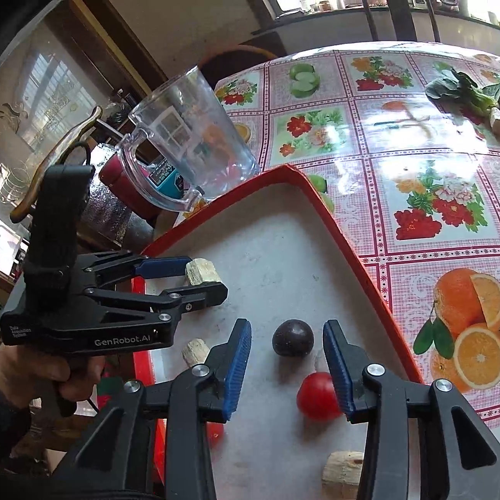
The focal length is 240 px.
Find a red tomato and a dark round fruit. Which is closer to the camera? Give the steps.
Red tomato: at (319, 396), depth ≈ 11.9 cm
Dark round fruit: at (292, 339), depth ≈ 14.7 cm
Depths: 11.9 < 14.7
Closer: red tomato
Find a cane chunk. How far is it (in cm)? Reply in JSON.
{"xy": [201, 271], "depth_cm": 19.5}
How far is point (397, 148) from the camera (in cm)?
21.2
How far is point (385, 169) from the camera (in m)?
0.207
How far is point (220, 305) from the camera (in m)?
0.201
